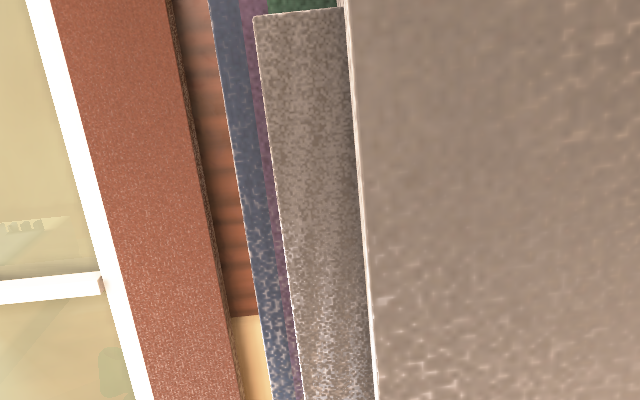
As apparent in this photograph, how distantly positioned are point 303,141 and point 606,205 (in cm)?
17.4

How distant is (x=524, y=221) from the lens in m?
0.293

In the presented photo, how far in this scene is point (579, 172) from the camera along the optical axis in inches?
11.17

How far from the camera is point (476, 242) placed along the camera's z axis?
0.297 m

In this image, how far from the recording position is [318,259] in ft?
1.089

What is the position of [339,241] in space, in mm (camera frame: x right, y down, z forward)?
(12, 26, 328)

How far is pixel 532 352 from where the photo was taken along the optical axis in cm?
32.4

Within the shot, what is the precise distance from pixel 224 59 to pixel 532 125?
20.3 cm

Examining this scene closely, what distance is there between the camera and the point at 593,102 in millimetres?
271

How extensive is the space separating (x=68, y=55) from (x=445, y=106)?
0.716 m

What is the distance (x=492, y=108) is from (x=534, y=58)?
0.031m

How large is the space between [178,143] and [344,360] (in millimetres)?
585

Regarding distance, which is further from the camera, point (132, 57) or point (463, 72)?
point (132, 57)

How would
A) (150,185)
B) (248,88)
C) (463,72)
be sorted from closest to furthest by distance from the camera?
(463,72) < (248,88) < (150,185)

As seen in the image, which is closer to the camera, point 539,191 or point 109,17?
point 539,191

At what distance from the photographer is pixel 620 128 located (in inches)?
10.86

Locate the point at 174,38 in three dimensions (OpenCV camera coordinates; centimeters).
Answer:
(-22.5, -25.0, 80.5)

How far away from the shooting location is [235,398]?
3.372 feet

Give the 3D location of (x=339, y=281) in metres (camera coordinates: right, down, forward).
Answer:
(0.013, 0.053, 0.338)

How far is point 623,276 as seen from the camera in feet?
1.006

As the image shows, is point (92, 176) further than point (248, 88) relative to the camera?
Yes

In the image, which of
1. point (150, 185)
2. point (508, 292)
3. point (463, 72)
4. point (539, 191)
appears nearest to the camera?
point (463, 72)

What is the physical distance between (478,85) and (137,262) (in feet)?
2.585
